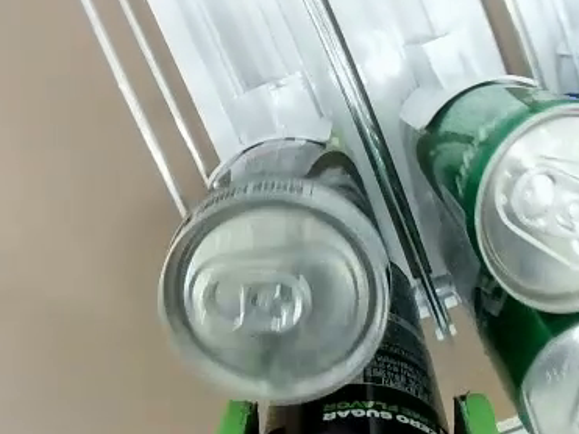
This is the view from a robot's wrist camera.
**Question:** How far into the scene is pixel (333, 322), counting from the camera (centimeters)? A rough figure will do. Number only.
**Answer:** 13

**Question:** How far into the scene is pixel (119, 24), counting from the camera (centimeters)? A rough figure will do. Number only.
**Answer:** 25

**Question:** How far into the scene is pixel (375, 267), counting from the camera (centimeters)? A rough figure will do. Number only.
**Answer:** 13

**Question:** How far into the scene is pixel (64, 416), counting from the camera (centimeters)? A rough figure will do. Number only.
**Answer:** 32

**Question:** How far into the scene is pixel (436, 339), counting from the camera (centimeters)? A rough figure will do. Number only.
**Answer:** 29

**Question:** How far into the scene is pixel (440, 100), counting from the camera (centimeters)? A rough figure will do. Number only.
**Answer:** 19

